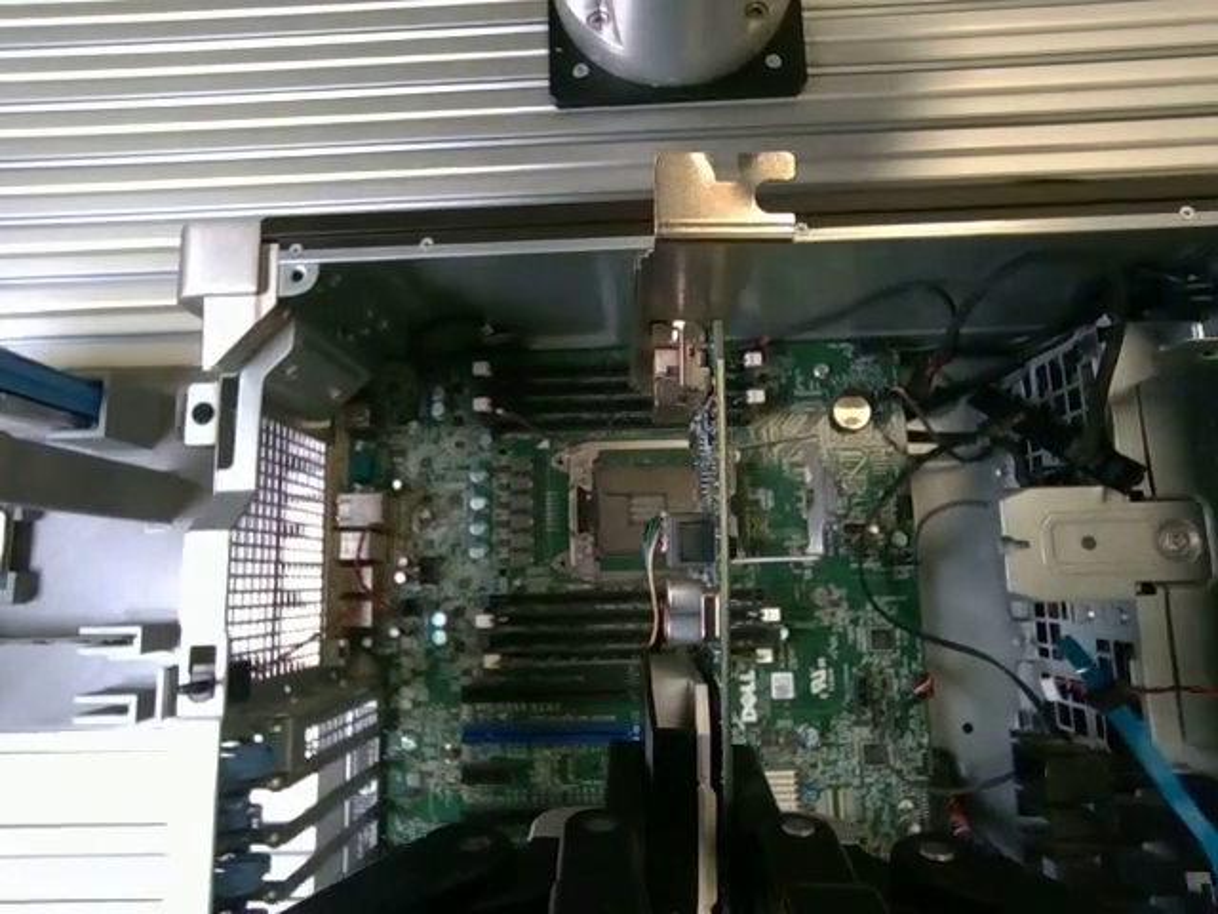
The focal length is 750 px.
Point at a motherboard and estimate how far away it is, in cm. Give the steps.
Location: (522, 476)
Opposite edges: (349, 608), (914, 594)
Size in the image = sqrt((914 - 349)^2 + (608 - 594)^2) = 565 px
Physical size ≈ 29.8 cm
Distance = focal length * physical size / size in the image = 750 * 29.8 / 565 = 39.6 cm
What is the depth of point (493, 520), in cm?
41.1
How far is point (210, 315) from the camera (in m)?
0.279
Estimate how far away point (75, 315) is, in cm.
46.2
